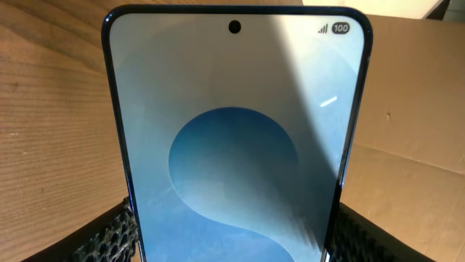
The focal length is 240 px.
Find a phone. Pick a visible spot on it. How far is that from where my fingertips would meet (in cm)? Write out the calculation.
Where the fingertips would meet: at (231, 215), depth ≈ 9.5 cm
Phone: at (236, 78), depth ≈ 7.1 cm
Ahead = object depth - fingertip depth = 7.1 - 9.5 = -2.4 cm
Right of the fingertips ≈ 0.2 cm
Down from the fingertips ≈ -4.9 cm
Total distance = √(ahead² + right² + down²) = √((-2.4)² + 0.2² + (-4.9)²) = 5.5 cm
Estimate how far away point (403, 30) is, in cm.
69.9
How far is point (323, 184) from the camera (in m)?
0.08
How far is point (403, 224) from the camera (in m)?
0.73
